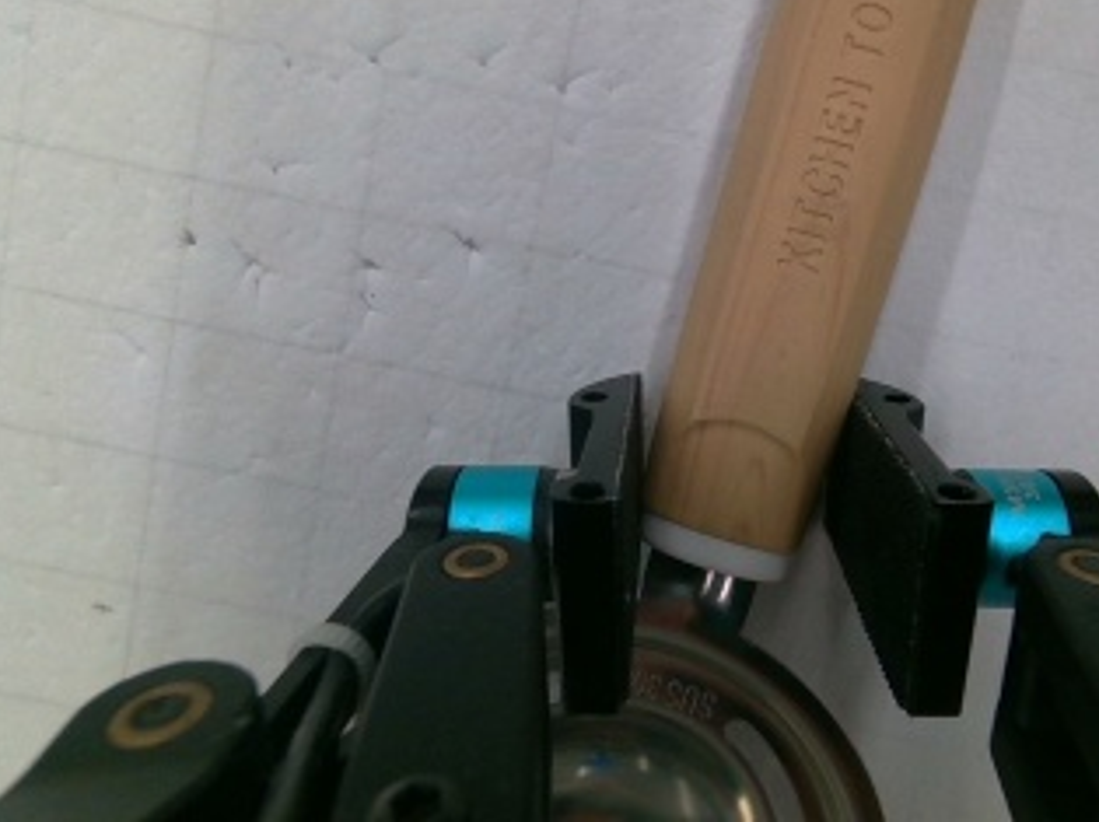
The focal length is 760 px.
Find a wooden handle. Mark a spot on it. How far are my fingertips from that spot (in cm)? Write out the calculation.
Where the fingertips would meet: pixel (730, 452), depth ≈ 11.4 cm
Wooden handle: pixel (862, 43), depth ≈ 7.8 cm
Ahead = object depth − fingertip depth = 7.8 − 11.4 = -3.6 cm
Right of the fingertips ≈ 1.1 cm
Down from the fingertips ≈ -4.5 cm
Distance = √(ahead² + right² + down²) = √((-3.6)² + 1.1² + (-4.5)²) = 5.9 cm
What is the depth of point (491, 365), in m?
0.11
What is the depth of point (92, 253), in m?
0.10
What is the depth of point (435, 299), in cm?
10.7
